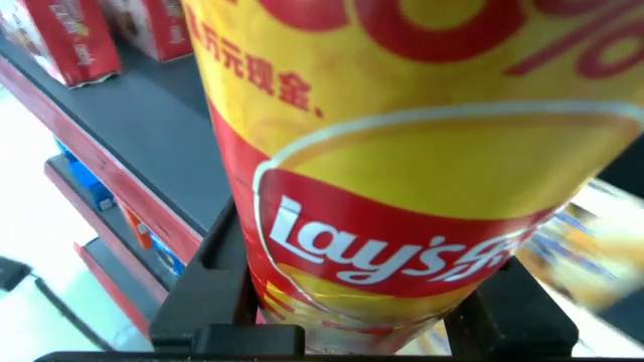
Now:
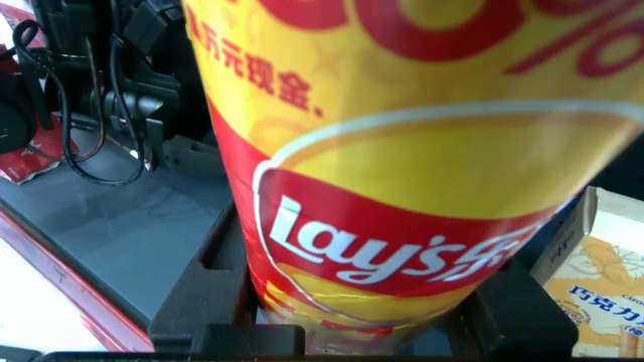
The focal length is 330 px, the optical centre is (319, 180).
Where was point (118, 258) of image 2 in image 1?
[150, 160]
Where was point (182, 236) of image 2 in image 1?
[204, 154]
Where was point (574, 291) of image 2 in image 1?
hidden
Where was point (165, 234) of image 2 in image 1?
[190, 150]
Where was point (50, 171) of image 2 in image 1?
[95, 85]
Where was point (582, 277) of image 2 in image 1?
hidden
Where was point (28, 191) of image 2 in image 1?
[76, 97]
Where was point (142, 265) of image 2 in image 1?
[169, 168]
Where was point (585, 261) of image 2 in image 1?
hidden
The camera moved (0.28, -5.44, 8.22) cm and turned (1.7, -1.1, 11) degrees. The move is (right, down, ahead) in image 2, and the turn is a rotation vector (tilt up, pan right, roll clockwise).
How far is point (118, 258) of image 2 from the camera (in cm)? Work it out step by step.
In image 1: (150, 160)
Lens distortion: small
Corrected for the turn = (150, 160) rotated by (-1.7, 1.1, -11) degrees = (158, 202)
Shift in y = 202 - 258 = -56 px
Pixels from centre = 202 - 180 = 22 px
Depth = (focal length * move down - pixels from centre * move ahead) / shift = (330 * (-5.44) - 22 * 8.22) / (-56) = (-1795.2 - 180.84) / (-56) = -1976.04 / (-56) = 35.3 cm
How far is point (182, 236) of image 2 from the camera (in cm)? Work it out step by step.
In image 1: (204, 154)
Lens distortion: small
Corrected for the turn = (204, 154) rotated by (-1.7, 1.1, -11) degrees = (209, 186)
Shift in y = 186 - 236 = -50 px
Pixels from centre = 186 - 180 = 6 px
Depth = (focal length * move down - pixels from centre * move ahead) / shift = (330 * (-5.44) - 6 * 8.22) / (-50) = (-1795.2 - 49.32) / (-50) = -1844.52 / (-50) = 36.9 cm
